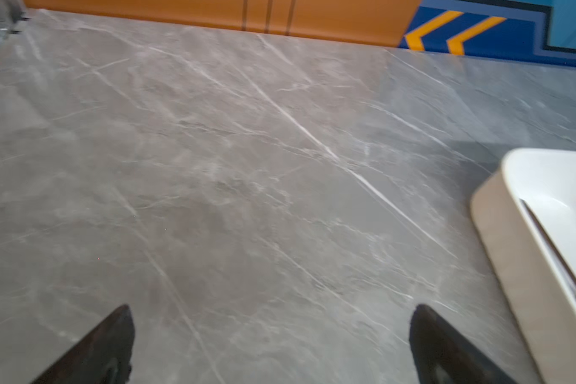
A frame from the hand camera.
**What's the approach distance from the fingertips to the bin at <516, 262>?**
122 millimeters ahead.

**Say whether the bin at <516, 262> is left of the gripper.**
No

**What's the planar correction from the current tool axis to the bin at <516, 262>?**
Shift 208 millimeters right and 100 millimeters down.

